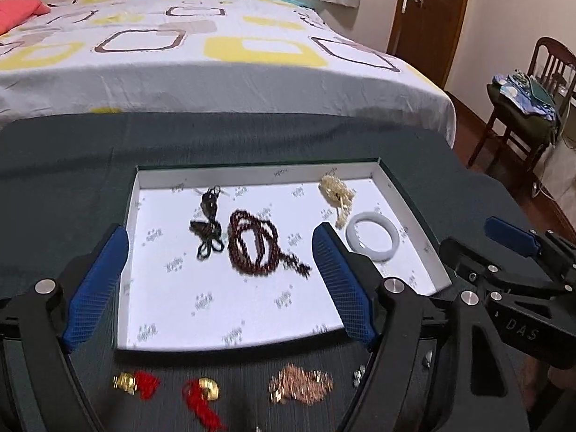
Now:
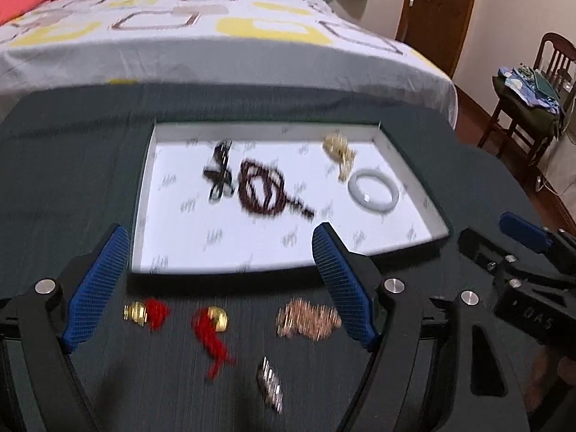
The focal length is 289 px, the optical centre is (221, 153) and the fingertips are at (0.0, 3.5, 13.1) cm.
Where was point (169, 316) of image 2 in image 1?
[159, 387]
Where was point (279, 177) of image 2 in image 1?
[272, 228]
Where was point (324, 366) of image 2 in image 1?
[318, 429]
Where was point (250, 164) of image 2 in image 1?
[240, 215]
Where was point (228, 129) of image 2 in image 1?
[216, 174]
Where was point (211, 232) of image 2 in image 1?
[200, 295]
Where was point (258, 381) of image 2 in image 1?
out of view
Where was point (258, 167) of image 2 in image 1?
[250, 218]
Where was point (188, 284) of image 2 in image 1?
[177, 355]
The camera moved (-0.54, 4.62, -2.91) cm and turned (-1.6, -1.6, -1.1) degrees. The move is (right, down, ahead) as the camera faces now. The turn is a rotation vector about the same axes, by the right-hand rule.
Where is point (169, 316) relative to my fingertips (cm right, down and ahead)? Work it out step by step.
In image 1: (159, 387)
Lens distortion: too large to triangulate
Estimated depth: about 20.5 cm
Right of the camera: about -4.3 cm
Down from the camera: about 13.2 cm
Offset = (right, down, depth) - fingertips = (-4.3, 13.2, 20.5) - (0.0, 3.5, 13.1) = (-4.3, 9.7, 7.4) cm
Would closing now pinch that exact spot? no
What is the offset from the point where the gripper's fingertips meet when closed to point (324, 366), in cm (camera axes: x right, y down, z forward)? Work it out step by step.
In image 1: (318, 429)
Lens distortion: too large to triangulate
Estimated depth: about 17.1 cm
Right of the camera: about 8.1 cm
Down from the camera: about 16.7 cm
Offset = (right, down, depth) - fingertips = (8.1, 16.7, 17.1) - (0.0, 3.5, 13.1) = (8.1, 13.2, 4.0) cm
Would closing now pinch that exact spot? no
